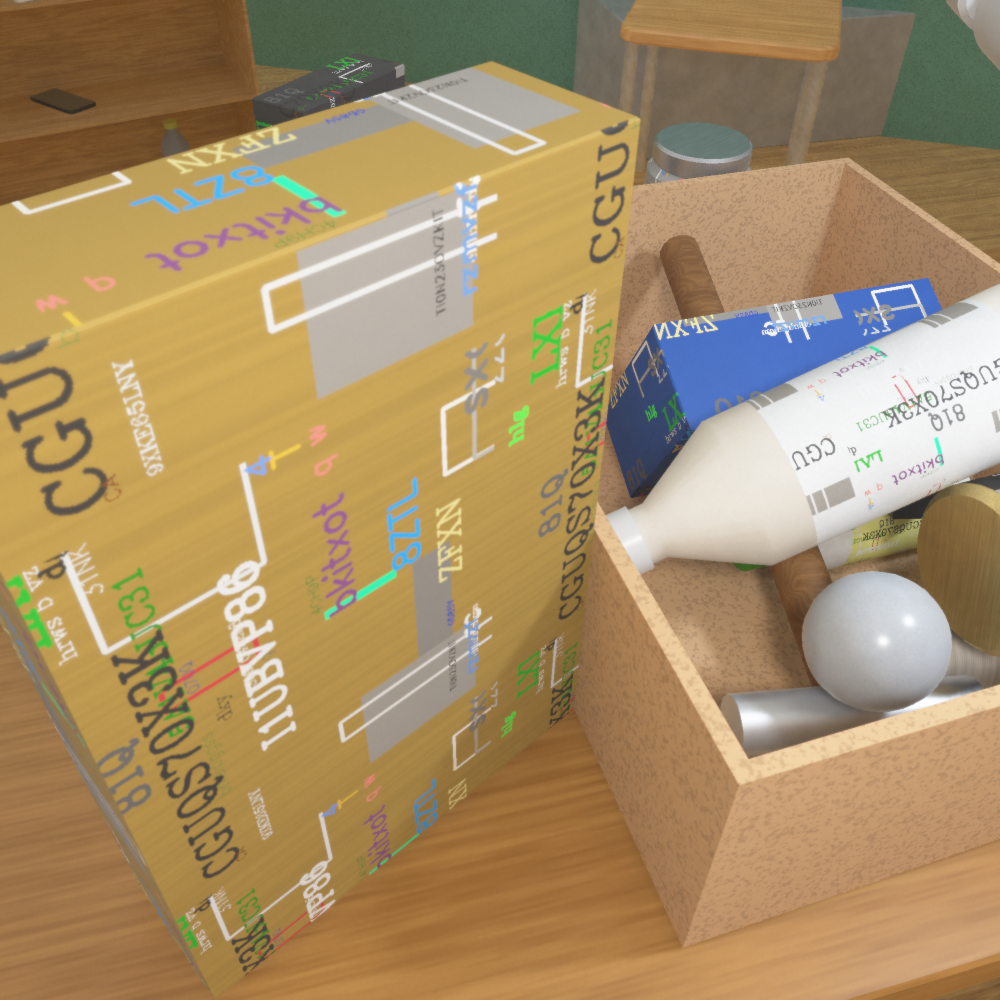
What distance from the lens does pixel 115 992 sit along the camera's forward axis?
360 millimetres

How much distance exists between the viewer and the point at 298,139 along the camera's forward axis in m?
0.25

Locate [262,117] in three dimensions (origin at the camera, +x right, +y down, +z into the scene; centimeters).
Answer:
(-13.2, -21.3, 52.9)

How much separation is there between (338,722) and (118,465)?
14.1 cm

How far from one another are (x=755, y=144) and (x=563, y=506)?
2574 mm

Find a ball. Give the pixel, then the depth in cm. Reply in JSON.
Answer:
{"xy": [876, 641], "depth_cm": 36.1}

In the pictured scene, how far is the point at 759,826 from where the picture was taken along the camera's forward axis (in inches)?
12.48

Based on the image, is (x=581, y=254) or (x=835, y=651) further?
(x=835, y=651)

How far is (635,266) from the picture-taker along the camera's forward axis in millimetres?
636

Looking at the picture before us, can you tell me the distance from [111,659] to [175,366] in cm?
7.8

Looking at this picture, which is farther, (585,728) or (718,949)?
(585,728)

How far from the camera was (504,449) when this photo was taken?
0.30m

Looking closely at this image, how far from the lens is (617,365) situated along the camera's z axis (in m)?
0.66

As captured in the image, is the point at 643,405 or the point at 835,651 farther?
the point at 643,405

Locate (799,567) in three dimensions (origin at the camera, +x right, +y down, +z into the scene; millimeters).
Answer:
(140, 32, 444)

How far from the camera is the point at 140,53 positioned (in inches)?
88.24

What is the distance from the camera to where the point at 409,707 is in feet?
1.12

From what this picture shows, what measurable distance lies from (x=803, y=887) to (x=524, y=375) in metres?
0.23
